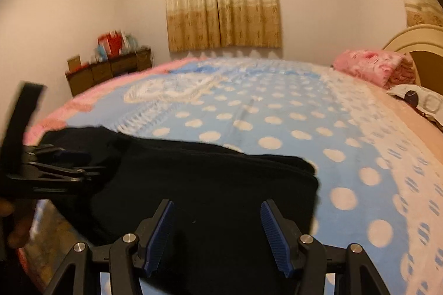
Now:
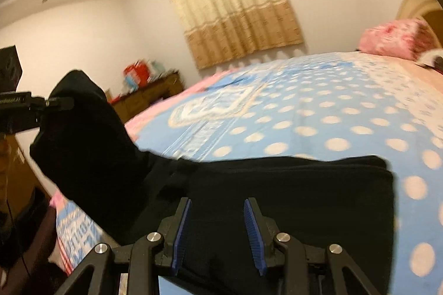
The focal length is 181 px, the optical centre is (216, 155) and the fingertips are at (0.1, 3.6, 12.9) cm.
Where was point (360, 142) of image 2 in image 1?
[294, 145]
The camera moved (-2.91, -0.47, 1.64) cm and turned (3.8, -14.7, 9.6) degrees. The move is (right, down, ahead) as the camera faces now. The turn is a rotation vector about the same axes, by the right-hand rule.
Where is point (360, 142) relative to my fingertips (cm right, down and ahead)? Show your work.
Match in image 1: (294, 145)
Lens distortion: too large to triangulate
Depth ≈ 17.6 cm
Right of the camera ≈ 18.5 cm
Down from the camera ≈ -1.7 cm
From the fingertips = (right, down, depth) - fingertips = (18.5, -1.7, 17.6) - (0.1, 3.6, 12.9) = (18.4, -5.3, 4.7) cm
Between the fingers? no
